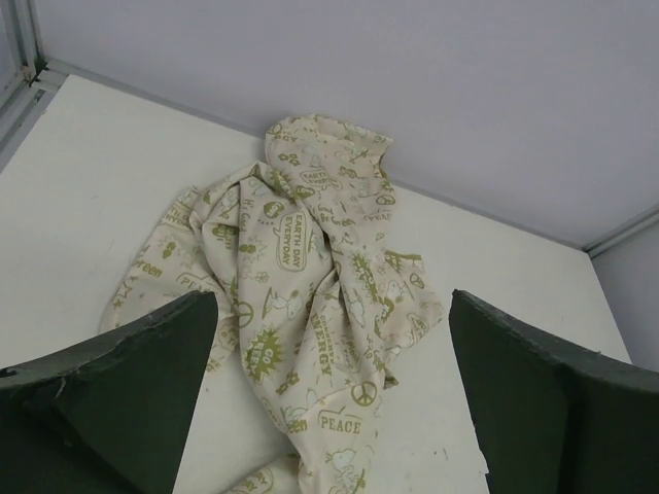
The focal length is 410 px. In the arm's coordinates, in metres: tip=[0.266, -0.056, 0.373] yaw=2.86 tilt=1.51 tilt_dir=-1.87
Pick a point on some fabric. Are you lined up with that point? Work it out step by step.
Fabric: pixel (321, 306)
Going straight down, the gripper lands at: (187, 452)
Error right in the image ≈ 0.111 m
Error up in the image ≈ 0.158 m
Image right, in the arm's axes = (cos(yaw), sin(yaw)) = (cos(2.86), sin(2.86)) = (-0.961, 0.278)
Image up, in the arm's axes = (-sin(yaw), cos(yaw)) = (-0.278, -0.961)
Move = error right * image right + error up * image up = 0.111 * (-0.961, 0.278) + 0.158 * (-0.278, -0.961) = (-0.151, -0.121) m
New position = tip + move = (0.266, -0.056) + (-0.151, -0.121) = (0.115, -0.177) m
Length of the move = sqrt((-0.151)^2 + (-0.121)^2) = 0.193 m
Lined up (within 0.02 m)? 0.193 >= 0.02, so no
